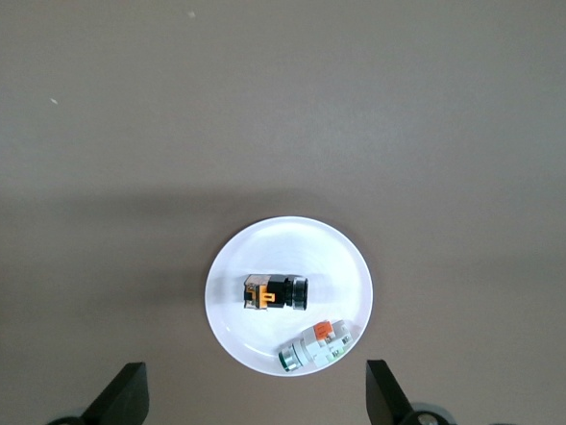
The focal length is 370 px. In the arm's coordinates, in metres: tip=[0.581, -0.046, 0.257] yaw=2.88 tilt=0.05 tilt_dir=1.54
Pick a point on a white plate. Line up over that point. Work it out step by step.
White plate: pixel (259, 248)
Where the gripper would land: (266, 249)
Offset right in the picture ≈ -0.007 m
Offset up in the picture ≈ 0.001 m
Picture right, in the arm's axes = (cos(yaw), sin(yaw)) = (cos(2.88), sin(2.88)) = (-0.966, 0.259)
Picture up, in the arm's axes = (-sin(yaw), cos(yaw)) = (-0.259, -0.966)
Move = offset right × picture right + offset up × picture up = -0.007 × (-0.966, 0.259) + 0.001 × (-0.259, -0.966) = (0.007, -0.003) m
New position = tip + move = (0.581, -0.046) + (0.007, -0.003) = (0.588, -0.049) m
Length of the move = √(0.007² + (-0.003)²) = 0.008 m
Lined up before the move (within 0.02 m)? 0.008 < 0.02, so yes
